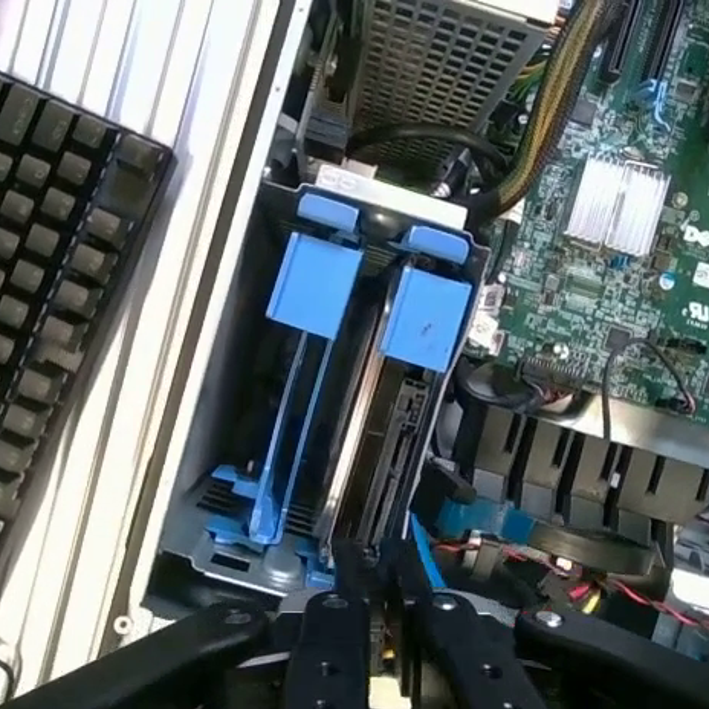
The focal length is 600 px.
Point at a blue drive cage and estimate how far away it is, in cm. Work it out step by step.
Position in the image: (356, 263)
Edge pixels: (264, 590), (380, 208)
Apparent span = √((380 − 264)² + (590 − 208)²) = 399 px
Real span ≈ 11.9 cm
Depth = focal length × real span / apparent span = 600 × 11.9 / 399 = 17.9 cm
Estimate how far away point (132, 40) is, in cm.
32.7
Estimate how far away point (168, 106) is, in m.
0.329
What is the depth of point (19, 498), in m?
0.314
